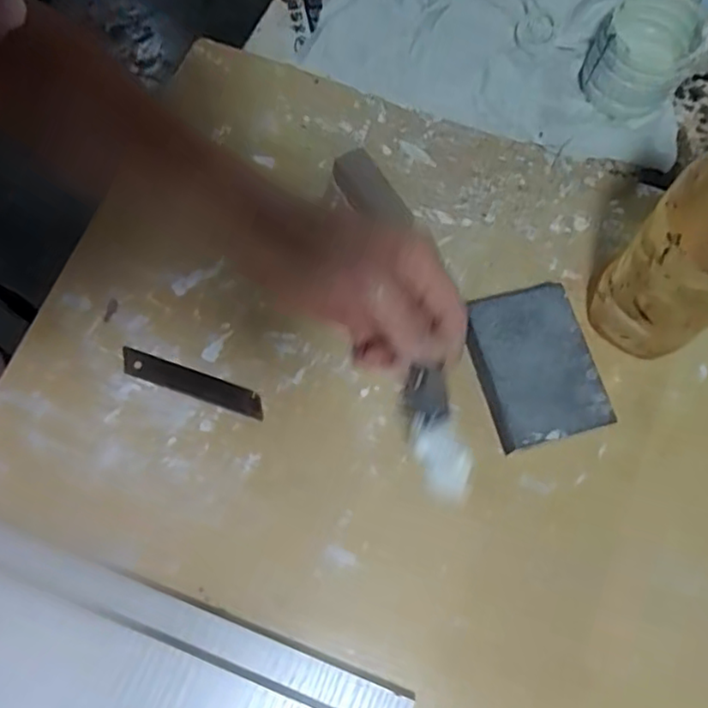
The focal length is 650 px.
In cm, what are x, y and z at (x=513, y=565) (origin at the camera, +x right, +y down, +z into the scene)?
(9.8, 13.0, 40.1)

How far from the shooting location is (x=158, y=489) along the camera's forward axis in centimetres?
40.6

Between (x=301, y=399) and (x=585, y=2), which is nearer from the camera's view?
(x=301, y=399)

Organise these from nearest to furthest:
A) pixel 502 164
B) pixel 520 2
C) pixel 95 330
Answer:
1. pixel 95 330
2. pixel 502 164
3. pixel 520 2

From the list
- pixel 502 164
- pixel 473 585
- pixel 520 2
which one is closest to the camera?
pixel 473 585

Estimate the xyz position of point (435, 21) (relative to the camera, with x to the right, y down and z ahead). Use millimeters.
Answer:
(68, -280, 550)

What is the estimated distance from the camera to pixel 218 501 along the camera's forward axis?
40.7 cm

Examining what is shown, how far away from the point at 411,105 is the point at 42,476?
1.230ft

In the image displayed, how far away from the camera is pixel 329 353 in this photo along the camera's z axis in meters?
0.434

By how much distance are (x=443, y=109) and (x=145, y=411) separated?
32.0cm

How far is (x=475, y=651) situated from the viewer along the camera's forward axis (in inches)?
15.02

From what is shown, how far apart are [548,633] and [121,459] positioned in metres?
0.281

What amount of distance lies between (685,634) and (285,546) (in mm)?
245

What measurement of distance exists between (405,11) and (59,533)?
474 mm

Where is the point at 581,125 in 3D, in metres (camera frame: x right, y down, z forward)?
(0.179, -0.179, 0.512)

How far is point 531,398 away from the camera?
408 millimetres

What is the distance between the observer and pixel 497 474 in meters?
0.416

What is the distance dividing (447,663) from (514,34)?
1.600 ft

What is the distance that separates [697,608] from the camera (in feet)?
1.302

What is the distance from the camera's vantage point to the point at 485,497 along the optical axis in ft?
1.351

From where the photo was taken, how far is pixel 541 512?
0.412 m

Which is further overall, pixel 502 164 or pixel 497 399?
pixel 502 164

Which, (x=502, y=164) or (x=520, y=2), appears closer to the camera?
(x=502, y=164)
